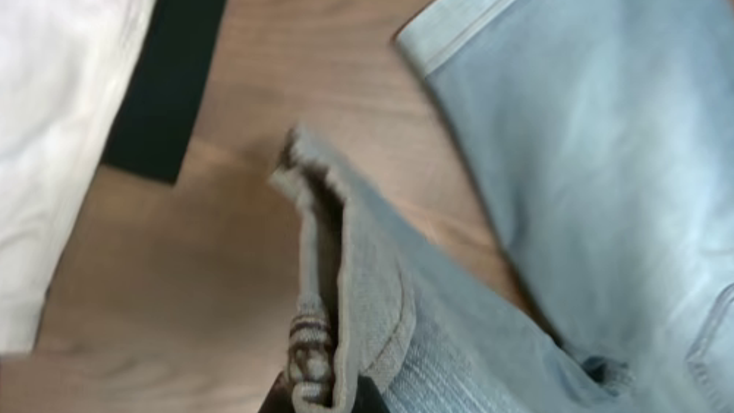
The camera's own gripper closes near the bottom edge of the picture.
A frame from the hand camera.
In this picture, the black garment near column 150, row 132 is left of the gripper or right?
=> left
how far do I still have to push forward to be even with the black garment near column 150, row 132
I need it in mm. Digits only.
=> 243
